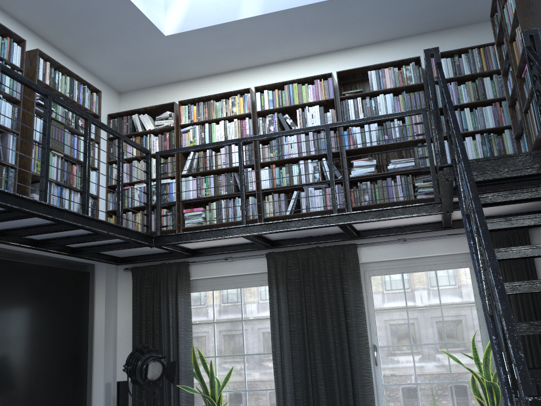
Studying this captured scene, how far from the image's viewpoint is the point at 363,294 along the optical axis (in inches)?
231

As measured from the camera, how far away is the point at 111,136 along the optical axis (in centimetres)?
661

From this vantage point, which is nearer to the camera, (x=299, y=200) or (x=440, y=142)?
(x=440, y=142)

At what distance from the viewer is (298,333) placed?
227 inches

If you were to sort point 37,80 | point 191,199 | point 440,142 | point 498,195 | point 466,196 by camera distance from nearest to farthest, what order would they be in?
point 466,196, point 498,195, point 440,142, point 37,80, point 191,199

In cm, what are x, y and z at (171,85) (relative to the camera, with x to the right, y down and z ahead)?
(-119, -140, 686)

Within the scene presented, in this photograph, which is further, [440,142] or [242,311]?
[242,311]

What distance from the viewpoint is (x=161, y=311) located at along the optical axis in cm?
623

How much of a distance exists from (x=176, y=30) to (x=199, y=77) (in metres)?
1.06

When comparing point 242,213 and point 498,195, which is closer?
point 498,195

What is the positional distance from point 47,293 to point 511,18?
4650 millimetres

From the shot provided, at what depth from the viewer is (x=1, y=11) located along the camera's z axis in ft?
16.8

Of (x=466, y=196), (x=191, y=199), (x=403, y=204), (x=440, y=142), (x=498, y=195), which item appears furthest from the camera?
(x=191, y=199)

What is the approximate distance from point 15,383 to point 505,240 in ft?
14.7

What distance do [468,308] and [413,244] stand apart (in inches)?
30.2

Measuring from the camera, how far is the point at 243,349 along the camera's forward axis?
6.12 meters

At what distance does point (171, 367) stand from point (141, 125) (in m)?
2.70

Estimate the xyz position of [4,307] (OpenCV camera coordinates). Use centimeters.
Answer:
(-225, 88, 499)

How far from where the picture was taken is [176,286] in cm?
623

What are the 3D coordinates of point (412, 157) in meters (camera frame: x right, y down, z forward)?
(1.38, -0.44, 5.63)

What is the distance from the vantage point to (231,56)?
631 centimetres

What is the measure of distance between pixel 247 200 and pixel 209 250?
2.36ft

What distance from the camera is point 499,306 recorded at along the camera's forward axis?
6.23 ft
